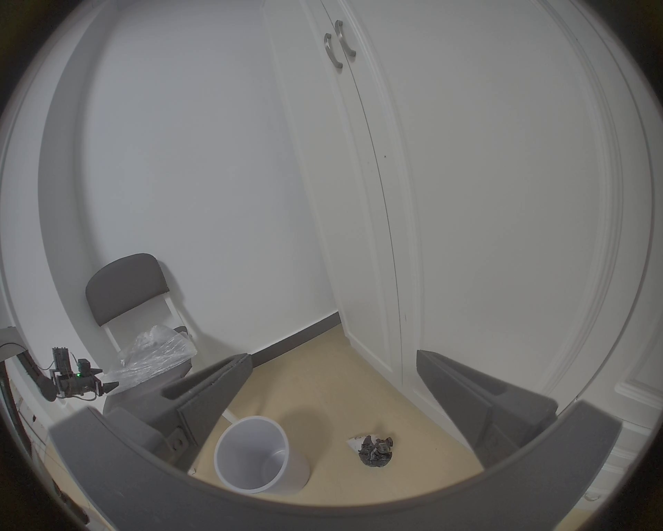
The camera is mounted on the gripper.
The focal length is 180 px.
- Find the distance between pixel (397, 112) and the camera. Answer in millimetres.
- 213 mm.
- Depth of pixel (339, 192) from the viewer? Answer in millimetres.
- 447 mm.
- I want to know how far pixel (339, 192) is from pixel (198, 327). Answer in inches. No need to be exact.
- 35 in.
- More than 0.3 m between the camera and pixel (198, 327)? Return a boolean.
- True
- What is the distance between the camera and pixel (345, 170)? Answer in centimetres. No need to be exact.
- 39 cm.
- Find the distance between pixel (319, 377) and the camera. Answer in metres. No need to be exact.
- 0.77 m.
